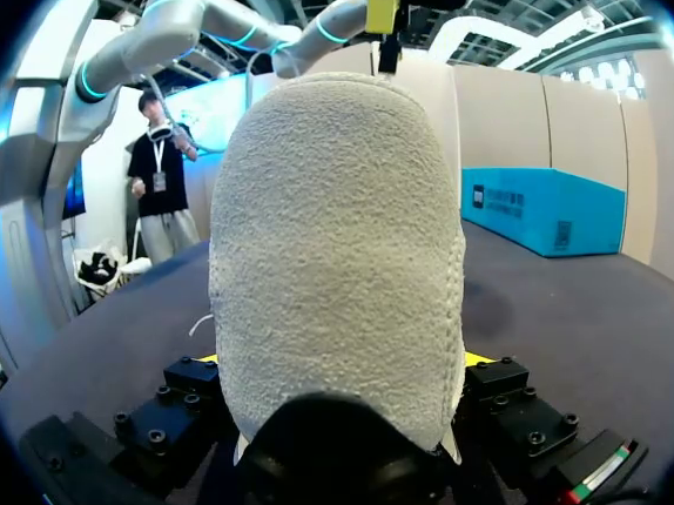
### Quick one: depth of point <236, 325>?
approximately 5.1 centimetres

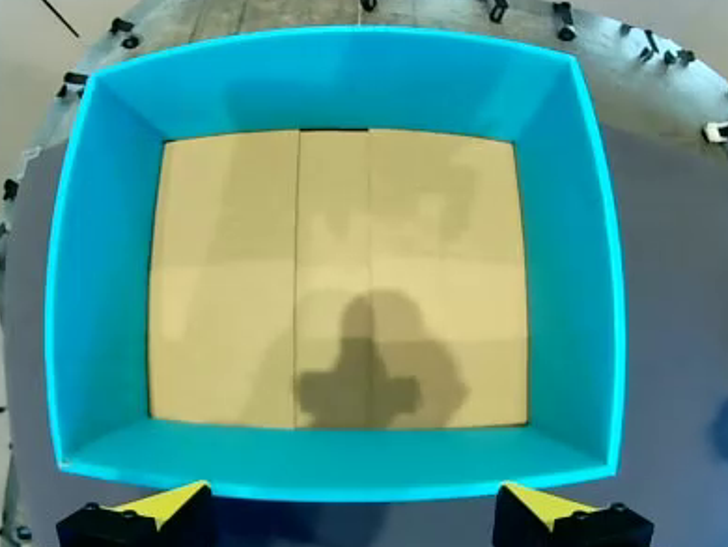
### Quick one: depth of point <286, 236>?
approximately 35.0 centimetres

